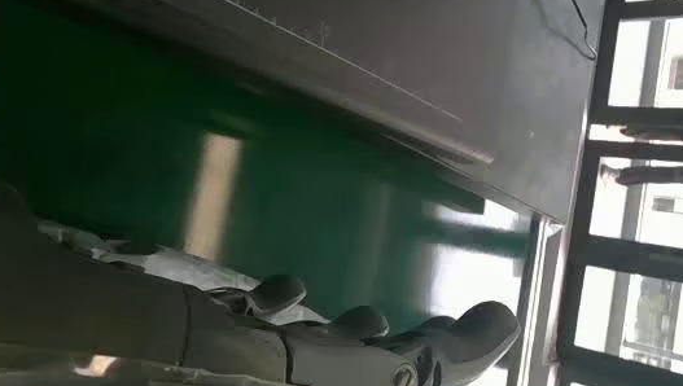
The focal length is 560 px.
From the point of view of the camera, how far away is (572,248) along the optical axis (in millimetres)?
2629

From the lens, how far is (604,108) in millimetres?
2715

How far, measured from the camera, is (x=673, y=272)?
2.368 m

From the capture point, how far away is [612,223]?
2693 millimetres

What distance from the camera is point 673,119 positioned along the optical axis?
98.39 inches

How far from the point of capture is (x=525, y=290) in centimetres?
67.6

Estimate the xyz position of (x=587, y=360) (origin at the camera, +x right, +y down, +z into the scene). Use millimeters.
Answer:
(1129, 769, 2513)

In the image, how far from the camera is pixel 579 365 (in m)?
2.529

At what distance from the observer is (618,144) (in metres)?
2.662

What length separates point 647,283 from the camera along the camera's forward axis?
2.499 metres
